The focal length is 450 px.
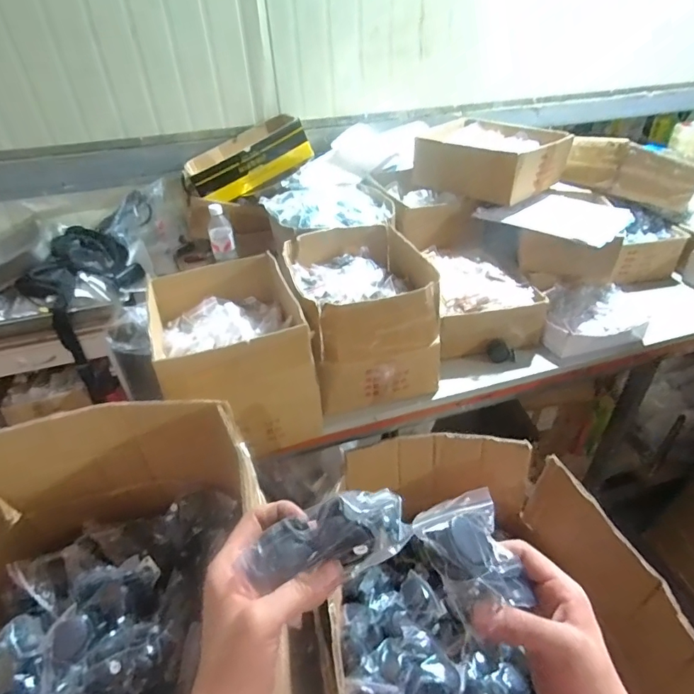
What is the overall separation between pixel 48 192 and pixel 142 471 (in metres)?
1.160

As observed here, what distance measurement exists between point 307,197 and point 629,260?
0.896 meters

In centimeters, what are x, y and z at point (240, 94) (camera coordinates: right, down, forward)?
(-32.5, -77.1, 136.5)

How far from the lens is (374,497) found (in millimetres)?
335

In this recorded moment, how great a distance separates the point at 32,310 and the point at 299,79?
3.433 feet

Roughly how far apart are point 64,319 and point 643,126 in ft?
8.869

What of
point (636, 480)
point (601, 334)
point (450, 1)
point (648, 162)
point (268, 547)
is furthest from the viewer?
point (450, 1)

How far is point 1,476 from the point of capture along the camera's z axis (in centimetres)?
58.0

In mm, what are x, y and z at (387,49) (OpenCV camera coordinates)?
(132, -965, 1449)

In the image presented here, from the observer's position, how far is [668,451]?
1.496m

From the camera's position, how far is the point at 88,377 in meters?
1.351

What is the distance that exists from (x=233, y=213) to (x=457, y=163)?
0.611m

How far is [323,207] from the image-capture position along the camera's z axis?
42.41 inches

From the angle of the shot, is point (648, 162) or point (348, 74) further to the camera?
point (348, 74)

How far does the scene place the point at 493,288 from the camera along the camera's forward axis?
996 millimetres

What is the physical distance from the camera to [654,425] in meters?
1.487

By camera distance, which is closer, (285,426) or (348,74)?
(285,426)

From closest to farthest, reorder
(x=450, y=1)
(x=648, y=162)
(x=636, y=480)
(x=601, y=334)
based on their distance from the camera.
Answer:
(x=601, y=334) → (x=648, y=162) → (x=636, y=480) → (x=450, y=1)

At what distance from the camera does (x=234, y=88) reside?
4.431 feet

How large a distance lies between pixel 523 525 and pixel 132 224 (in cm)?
137.4

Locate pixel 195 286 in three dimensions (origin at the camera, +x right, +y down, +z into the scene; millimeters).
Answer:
(-333, -133, 980)

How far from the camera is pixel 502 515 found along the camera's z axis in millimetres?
890
